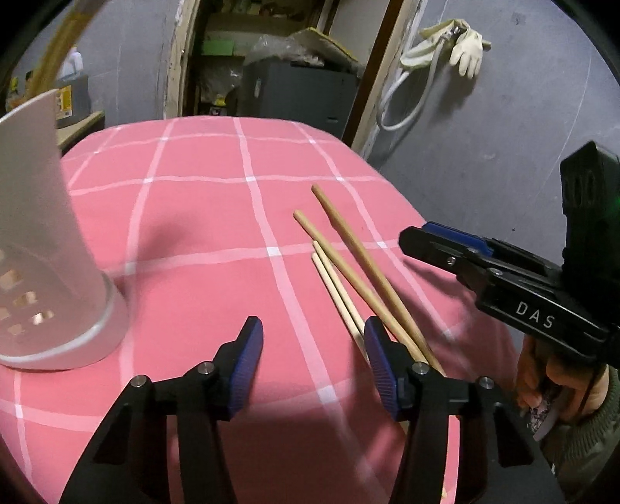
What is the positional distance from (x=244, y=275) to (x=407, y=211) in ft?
0.702

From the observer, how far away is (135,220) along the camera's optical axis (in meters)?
0.151

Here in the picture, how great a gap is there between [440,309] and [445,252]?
7.9 centimetres

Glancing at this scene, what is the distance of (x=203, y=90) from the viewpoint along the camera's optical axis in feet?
4.425

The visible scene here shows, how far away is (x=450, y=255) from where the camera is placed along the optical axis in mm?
119

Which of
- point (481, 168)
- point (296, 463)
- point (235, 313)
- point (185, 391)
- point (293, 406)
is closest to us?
point (185, 391)

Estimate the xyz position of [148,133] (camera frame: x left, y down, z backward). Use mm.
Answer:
(234, -185, -245)

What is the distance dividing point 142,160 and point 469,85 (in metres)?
0.886

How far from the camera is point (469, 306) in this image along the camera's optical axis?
0.186 metres

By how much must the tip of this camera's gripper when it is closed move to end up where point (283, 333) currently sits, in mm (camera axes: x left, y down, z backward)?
(16, 7, -3)

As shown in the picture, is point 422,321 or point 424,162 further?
point 424,162

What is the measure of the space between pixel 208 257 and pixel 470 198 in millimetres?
755

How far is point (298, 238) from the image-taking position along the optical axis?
19.0 centimetres

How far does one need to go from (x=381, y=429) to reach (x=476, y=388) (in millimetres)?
68

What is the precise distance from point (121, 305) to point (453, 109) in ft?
3.037

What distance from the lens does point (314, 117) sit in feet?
3.462

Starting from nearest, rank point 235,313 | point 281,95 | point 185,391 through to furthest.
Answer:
point 185,391
point 235,313
point 281,95

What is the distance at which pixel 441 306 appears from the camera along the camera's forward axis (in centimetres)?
17.9

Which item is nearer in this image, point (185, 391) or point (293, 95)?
point (185, 391)

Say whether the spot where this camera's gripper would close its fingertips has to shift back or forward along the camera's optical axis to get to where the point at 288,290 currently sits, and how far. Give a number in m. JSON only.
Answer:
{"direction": "forward", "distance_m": 0.024}

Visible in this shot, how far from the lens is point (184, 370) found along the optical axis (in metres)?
0.103

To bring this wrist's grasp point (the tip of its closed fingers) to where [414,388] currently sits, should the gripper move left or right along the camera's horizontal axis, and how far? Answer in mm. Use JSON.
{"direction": "right", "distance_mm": 36}

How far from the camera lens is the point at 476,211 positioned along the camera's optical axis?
23.41 inches

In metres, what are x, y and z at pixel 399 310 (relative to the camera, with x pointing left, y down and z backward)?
(-0.063, 0.035, -0.160)

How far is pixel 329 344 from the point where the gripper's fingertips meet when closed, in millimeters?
18

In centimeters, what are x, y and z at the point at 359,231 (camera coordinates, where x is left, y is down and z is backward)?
(-4.5, -2.8, -22.0)

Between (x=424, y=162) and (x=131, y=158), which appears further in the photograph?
(x=424, y=162)
